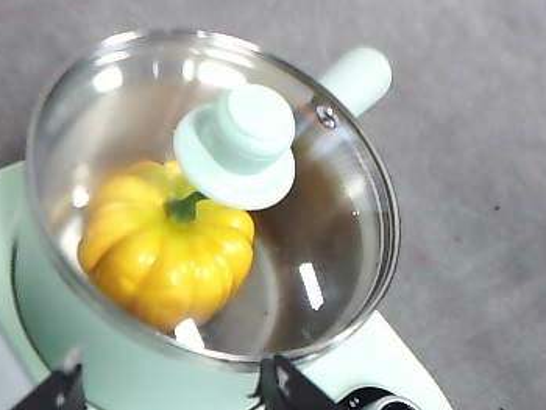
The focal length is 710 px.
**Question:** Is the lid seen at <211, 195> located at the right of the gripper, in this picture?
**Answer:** yes

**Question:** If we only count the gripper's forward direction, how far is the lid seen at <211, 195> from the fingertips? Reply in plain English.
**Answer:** 14.2 centimetres more.

